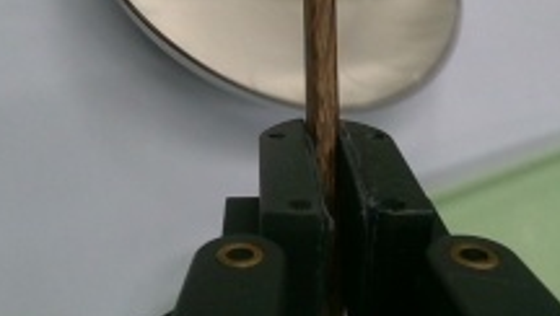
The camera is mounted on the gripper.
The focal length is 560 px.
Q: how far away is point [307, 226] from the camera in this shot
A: 0.076 meters.
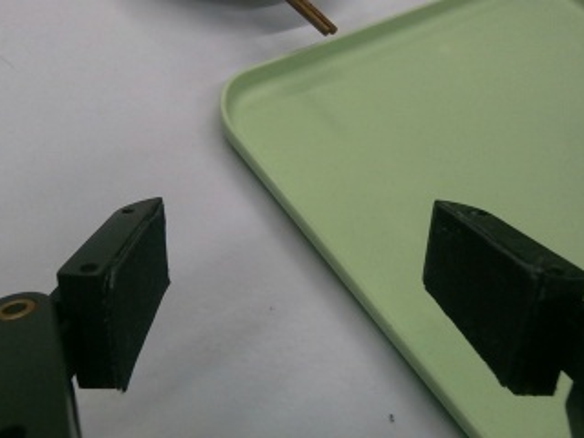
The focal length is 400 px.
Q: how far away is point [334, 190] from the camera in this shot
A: 0.201 meters.
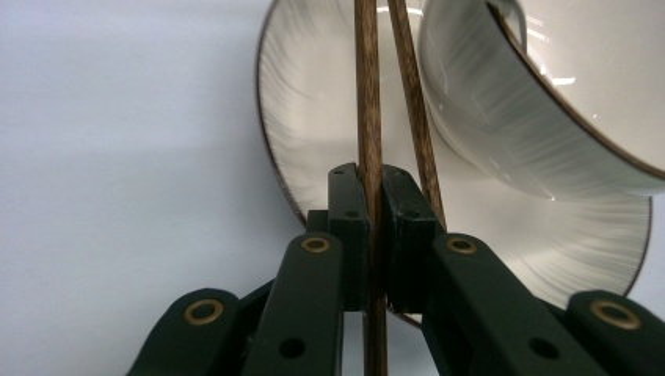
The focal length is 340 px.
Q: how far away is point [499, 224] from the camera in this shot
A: 0.154 meters.
